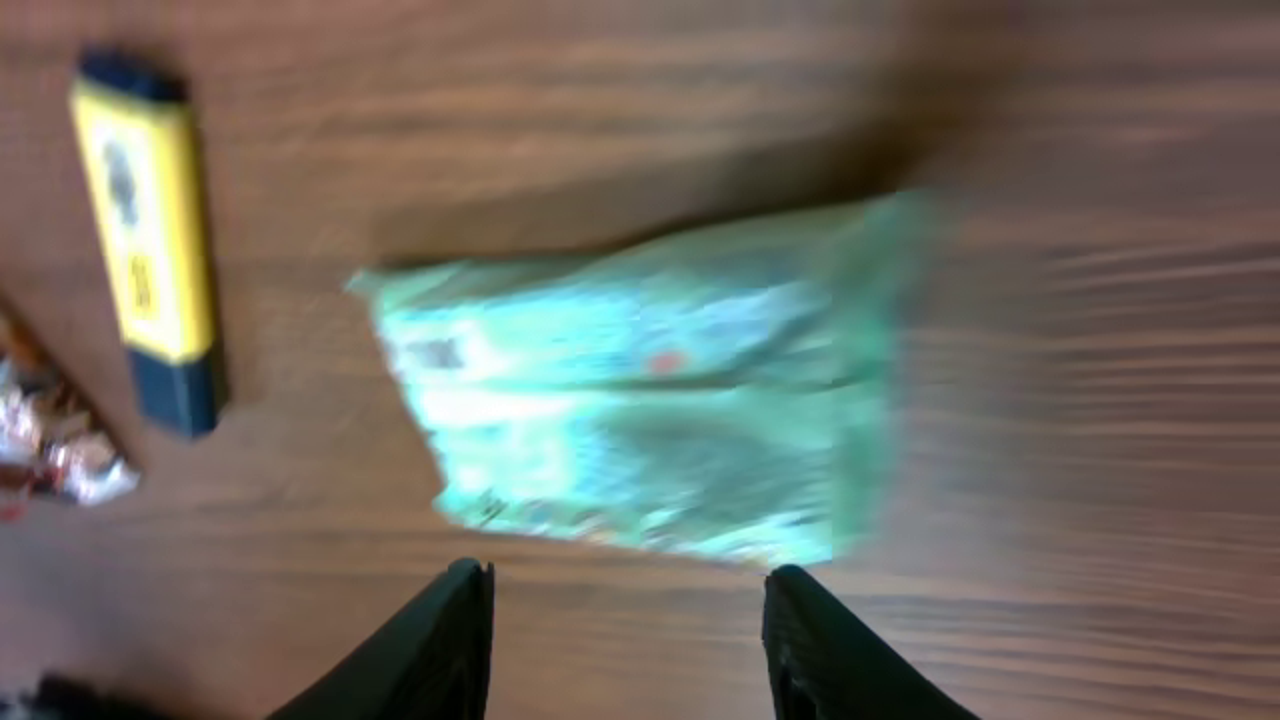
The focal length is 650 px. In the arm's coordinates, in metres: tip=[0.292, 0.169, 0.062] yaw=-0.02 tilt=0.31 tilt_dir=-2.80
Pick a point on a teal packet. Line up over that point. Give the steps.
Teal packet: pixel (647, 387)
Spot straight below the gripper: (700, 418)
Error right in the picture ≈ -0.012 m
Error up in the picture ≈ 0.005 m
Picture right, in the arm's axes = (cos(yaw), sin(yaw)) = (cos(-0.02), sin(-0.02)) = (1.000, -0.020)
Picture up, in the arm's axes = (-sin(yaw), cos(yaw)) = (0.020, 1.000)
Move = error right × picture right + error up × picture up = -0.012 × (1.000, -0.020) + 0.005 × (0.020, 1.000) = (-0.012, 0.005) m
New position = tip + move = (0.292, 0.169) + (-0.012, 0.005) = (0.280, 0.174) m
Distance to move = √((-0.012)² + 0.005²) = 0.013 m
Lined up before moving (within 0.02 m)? 0.013 < 0.02, so yes
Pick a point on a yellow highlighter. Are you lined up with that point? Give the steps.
Yellow highlighter: pixel (135, 129)
Spot straight below the gripper: (700, 418)
Error right in the picture ≈ -0.148 m
Error up in the picture ≈ 0.045 m
Picture right, in the arm's axes = (cos(yaw), sin(yaw)) = (cos(-0.02), sin(-0.02)) = (1.000, -0.020)
Picture up, in the arm's axes = (-sin(yaw), cos(yaw)) = (0.020, 1.000)
Move = error right × picture right + error up × picture up = -0.148 × (1.000, -0.020) + 0.045 × (0.020, 1.000) = (-0.147, 0.048) m
New position = tip + move = (0.292, 0.169) + (-0.147, 0.048) = (0.145, 0.217) m
Distance to move = √((-0.147)² + 0.048²) = 0.155 m
Lined up (within 0.02 m)? 0.155 ≥ 0.02, so no
